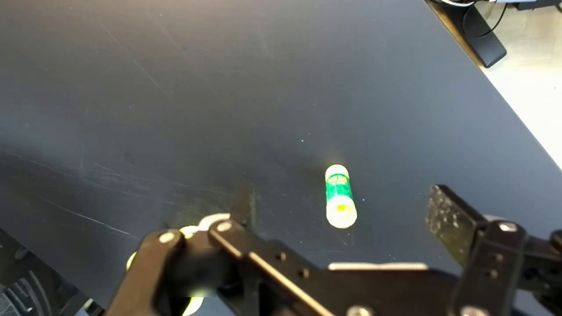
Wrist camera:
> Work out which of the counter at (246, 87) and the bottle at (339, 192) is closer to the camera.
the bottle
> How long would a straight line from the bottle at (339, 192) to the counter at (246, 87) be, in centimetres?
18.1 cm
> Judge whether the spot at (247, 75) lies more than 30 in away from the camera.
nope
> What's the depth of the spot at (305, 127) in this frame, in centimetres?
42.5 cm
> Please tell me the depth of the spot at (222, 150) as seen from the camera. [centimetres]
45.0 cm
